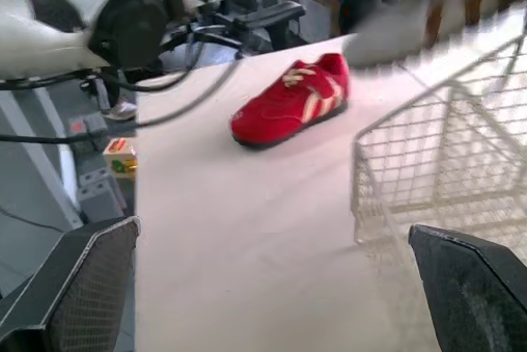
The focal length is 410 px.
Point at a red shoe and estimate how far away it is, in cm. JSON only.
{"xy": [309, 93], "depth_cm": 48.0}
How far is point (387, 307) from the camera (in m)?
0.309
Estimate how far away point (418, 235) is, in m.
0.101
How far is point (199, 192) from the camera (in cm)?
44.7
